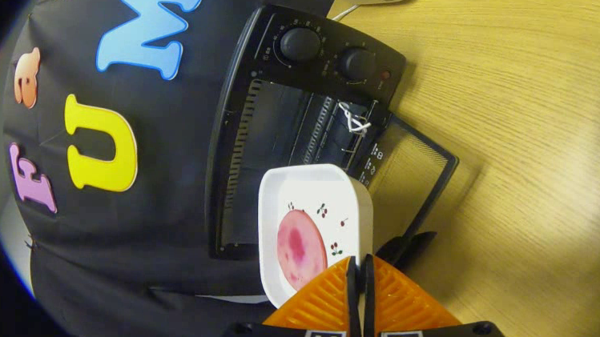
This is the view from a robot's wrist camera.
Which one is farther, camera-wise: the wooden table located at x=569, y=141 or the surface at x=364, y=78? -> My answer is the surface at x=364, y=78.
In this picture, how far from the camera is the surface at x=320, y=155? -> The surface at x=320, y=155 sits about 28.1 cm away.
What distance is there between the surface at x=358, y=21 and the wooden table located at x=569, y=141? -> Estimated: 38.1 cm.
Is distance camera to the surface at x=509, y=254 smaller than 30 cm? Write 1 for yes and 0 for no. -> 1
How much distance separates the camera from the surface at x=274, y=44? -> It's about 19.8 cm away.
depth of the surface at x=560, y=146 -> Roughly 11.0 cm from the viewpoint.
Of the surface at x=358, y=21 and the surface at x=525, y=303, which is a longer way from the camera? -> That would be the surface at x=358, y=21.
